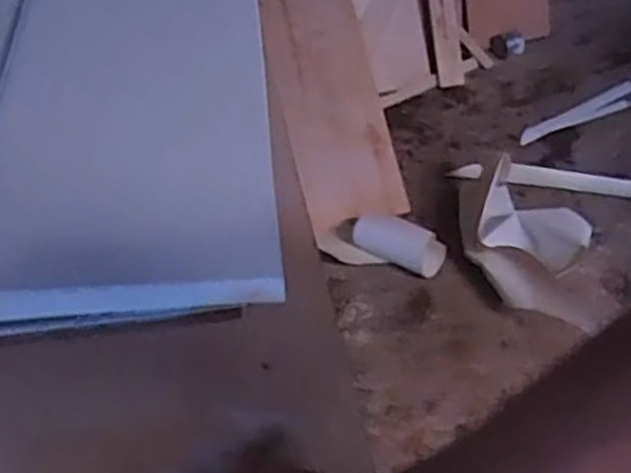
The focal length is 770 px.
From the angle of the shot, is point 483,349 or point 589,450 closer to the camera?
point 589,450

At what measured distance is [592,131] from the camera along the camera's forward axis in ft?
6.943

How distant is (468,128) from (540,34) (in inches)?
20.09

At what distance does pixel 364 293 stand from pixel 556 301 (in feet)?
1.317

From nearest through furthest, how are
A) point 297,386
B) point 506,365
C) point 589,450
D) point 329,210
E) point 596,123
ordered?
point 589,450 < point 297,386 < point 506,365 < point 329,210 < point 596,123

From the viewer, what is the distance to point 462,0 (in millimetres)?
2300

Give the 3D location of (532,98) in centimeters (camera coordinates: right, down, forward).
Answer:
(61.9, -39.4, 221.9)

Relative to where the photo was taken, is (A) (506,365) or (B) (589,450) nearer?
(B) (589,450)

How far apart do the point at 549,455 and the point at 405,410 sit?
1156 millimetres

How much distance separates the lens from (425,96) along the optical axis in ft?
7.123

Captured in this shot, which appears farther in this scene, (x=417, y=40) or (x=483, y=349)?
(x=417, y=40)

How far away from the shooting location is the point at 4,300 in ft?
1.764

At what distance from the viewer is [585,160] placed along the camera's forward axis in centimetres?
202.9

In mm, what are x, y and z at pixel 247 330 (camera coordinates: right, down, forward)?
(-60, 83, 679)

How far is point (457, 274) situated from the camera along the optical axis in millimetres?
1701

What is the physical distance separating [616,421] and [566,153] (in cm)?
176.1

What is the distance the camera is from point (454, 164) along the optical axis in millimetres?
2053

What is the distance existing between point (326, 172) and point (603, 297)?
678mm

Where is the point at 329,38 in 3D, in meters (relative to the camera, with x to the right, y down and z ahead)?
(0.036, -0.516, 2.005)

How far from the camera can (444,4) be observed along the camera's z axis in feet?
7.374

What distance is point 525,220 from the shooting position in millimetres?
1753

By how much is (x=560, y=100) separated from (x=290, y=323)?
1740 millimetres

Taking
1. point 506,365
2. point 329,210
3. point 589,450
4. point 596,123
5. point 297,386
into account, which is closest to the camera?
point 589,450
